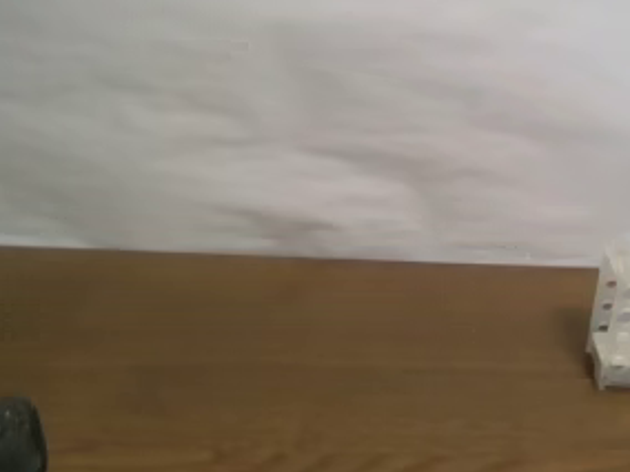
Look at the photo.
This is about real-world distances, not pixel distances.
### If I drew a straight line from the point at column 356, row 406 to the point at column 471, row 459, how long would it be?
0.087 m

### Work out how far the point at column 571, row 419 is from the camera's viewpoint.
0.481 m

### What is the depth value of the point at column 98, row 344?
0.567 m

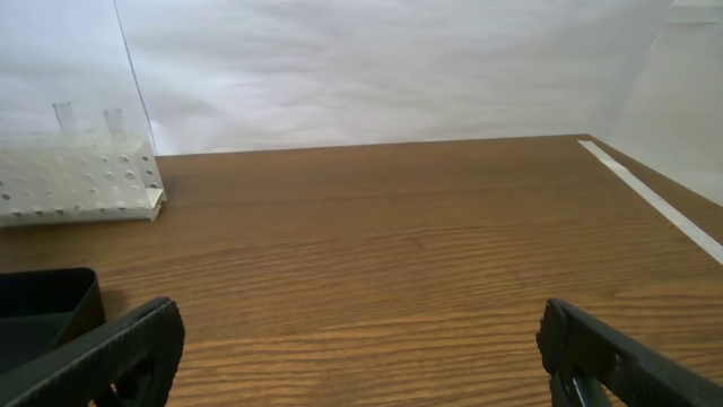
### If I drew a straight line from the point at column 505, row 137 to the point at column 271, row 339, how long would it be?
0.571 m

### Work out how far the point at column 38, row 277 is from the camera's viewpoint.
0.294 m

### What is the depth value of the point at column 69, row 137?
0.415 m

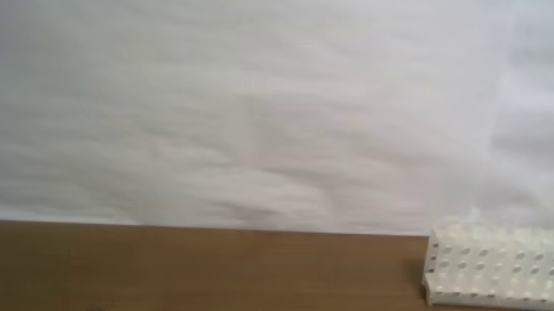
### If I drew a straight line from the point at column 96, row 170 to the point at column 211, row 5, how long would it be?
0.313 m

### Work out how far the point at column 345, row 221 is from the camera's viewpoint.
0.673 m

### What is the depth value of the point at column 371, row 99?
0.603 m

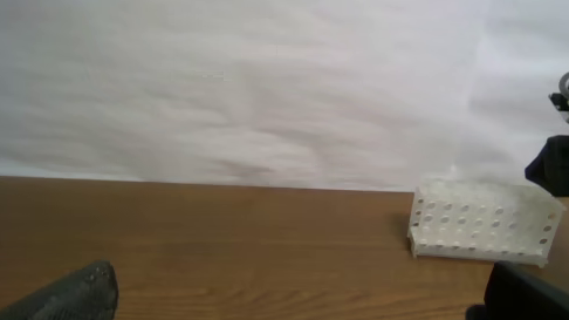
### If I drew a straight line from the point at column 285, row 269 to the point at column 388, row 176, how long would it be?
0.290 m

### Work out how far the point at column 431, row 297 is from the camera's viewpoint.
0.444 m

### What is the depth value of the point at column 18, row 124?
0.653 m

